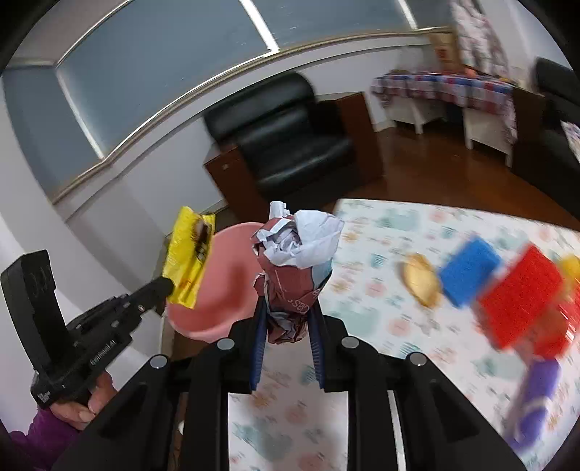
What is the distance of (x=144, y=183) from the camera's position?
151.7cm

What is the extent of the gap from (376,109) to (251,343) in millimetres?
2236

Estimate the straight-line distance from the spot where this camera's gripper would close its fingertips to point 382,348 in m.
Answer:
0.138

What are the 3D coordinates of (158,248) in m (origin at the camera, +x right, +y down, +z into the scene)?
(-1.097, 0.019, 1.665)

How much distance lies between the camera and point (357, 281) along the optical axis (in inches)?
10.61

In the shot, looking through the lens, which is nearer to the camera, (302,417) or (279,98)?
(302,417)

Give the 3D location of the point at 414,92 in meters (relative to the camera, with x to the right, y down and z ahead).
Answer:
(0.965, -1.177, 1.198)

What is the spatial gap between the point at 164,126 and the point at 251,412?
5.830ft

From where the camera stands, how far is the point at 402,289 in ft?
0.772

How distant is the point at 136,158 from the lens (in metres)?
1.377

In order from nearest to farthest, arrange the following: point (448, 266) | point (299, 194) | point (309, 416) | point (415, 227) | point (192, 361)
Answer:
point (192, 361) < point (309, 416) < point (448, 266) < point (415, 227) < point (299, 194)

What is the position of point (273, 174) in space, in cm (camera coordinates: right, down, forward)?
(-7.5, -35.4, 106.8)

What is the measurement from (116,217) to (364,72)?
231.8 cm

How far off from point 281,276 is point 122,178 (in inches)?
78.46

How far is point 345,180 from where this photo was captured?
119.0 cm

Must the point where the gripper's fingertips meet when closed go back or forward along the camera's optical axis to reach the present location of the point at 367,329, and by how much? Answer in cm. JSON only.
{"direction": "forward", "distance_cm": 9.2}

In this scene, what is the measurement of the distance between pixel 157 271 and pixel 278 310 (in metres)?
1.721

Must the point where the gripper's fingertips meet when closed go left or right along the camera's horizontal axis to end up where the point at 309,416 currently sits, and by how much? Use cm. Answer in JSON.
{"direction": "right", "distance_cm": 2.0}

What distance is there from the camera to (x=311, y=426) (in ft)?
0.543

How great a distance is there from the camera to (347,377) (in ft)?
0.213

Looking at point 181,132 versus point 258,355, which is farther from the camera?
point 181,132

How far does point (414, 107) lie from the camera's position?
1.357m

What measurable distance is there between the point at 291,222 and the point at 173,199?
74.97 inches

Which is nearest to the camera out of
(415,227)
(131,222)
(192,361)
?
(192,361)

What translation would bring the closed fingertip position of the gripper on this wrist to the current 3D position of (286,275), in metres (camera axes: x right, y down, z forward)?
(-0.002, -0.024, -0.037)

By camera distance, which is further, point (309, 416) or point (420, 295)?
point (420, 295)

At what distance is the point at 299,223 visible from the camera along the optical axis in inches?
3.59
